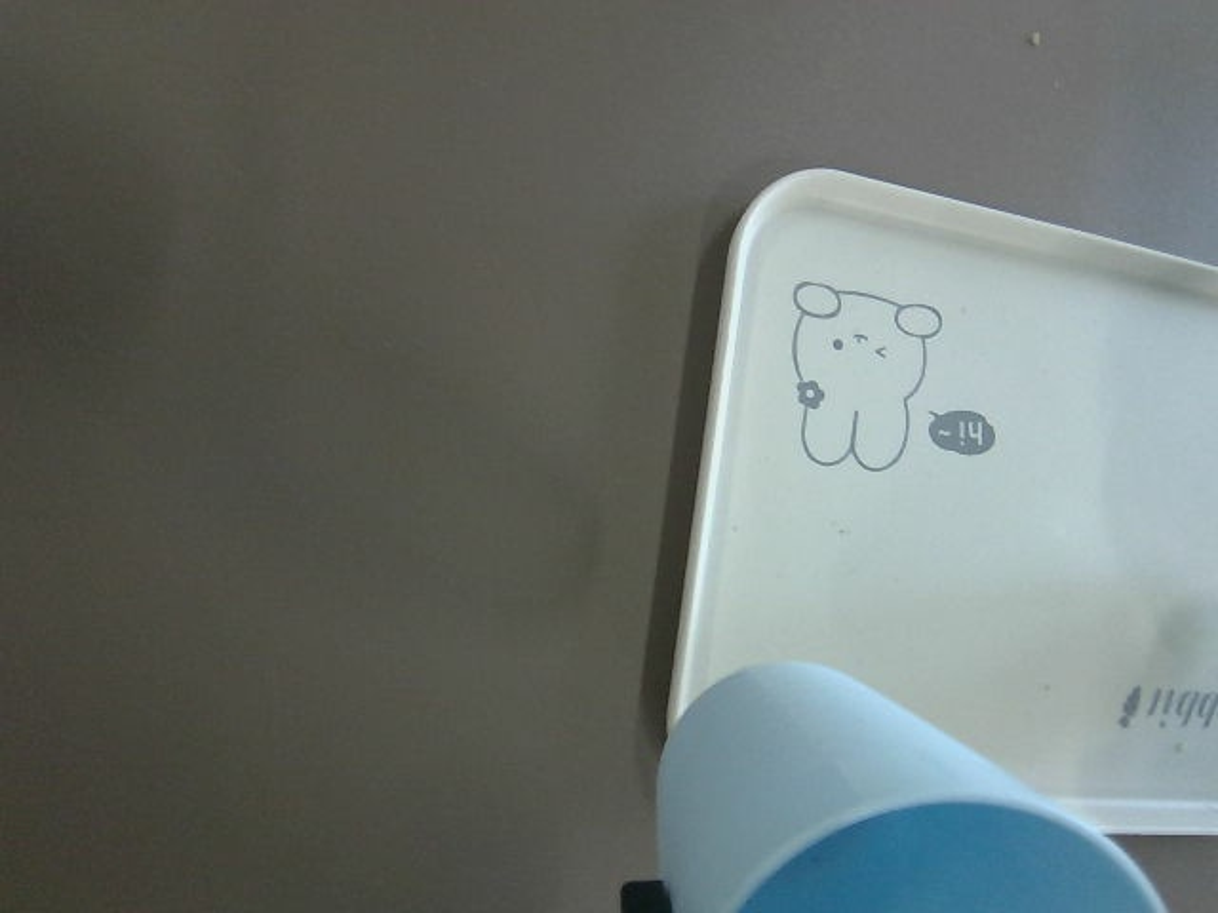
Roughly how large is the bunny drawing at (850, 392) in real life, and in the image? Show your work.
Physical size ≈ 6.3 cm
Edge pixels: (835, 464), (871, 293)
Apparent size = √((871 - 835)² + (464 - 293)²) = 175 px
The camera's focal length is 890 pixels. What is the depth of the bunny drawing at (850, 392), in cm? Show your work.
Depth = focal length × physical size / apparent size = 890 × 6.3 / 175 = 32.0 cm
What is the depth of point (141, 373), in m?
0.252
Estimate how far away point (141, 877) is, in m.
0.250
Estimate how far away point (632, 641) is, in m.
0.291
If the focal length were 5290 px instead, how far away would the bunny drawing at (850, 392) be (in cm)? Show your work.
Depth = focal length × physical size / apparent size = 5290 × 6.3 / 175 = 190.4 cm
